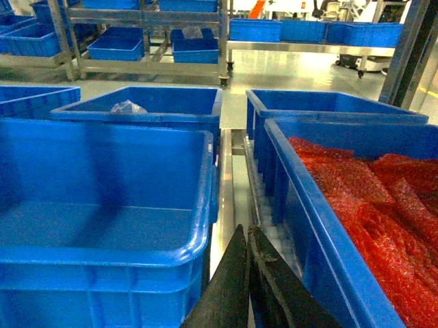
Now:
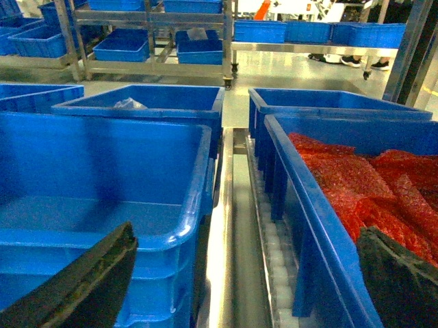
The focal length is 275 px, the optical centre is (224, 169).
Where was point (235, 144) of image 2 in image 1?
[233, 145]
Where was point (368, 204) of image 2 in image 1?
[368, 209]
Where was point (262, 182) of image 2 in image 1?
[262, 185]
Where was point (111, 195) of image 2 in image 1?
[113, 200]
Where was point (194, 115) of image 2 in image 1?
[195, 120]
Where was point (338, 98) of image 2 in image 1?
[335, 100]
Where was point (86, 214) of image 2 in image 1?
[88, 220]
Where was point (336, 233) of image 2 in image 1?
[342, 244]
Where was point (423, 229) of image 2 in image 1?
[421, 233]
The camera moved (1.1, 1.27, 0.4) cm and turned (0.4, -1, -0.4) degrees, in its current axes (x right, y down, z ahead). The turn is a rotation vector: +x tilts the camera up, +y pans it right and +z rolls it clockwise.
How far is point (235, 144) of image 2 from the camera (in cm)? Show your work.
Match in image 1: (233, 145)
Lens distortion: small
With the camera's turn undone = (233, 145) rotated by (-0.4, 1, 0.4) degrees = (238, 147)
Shift in x = 238 - 235 = 3 px, too small to triangulate
Depth ≈ 108.0 cm
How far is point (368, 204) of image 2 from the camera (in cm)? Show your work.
Match in image 1: (368, 209)
Lens distortion: small
With the camera's turn undone = (368, 209) rotated by (-0.4, 1, 0.4) degrees = (374, 212)
Shift in y = 212 - 204 = 8 px, too small to triangulate
Depth ≈ 37.4 cm
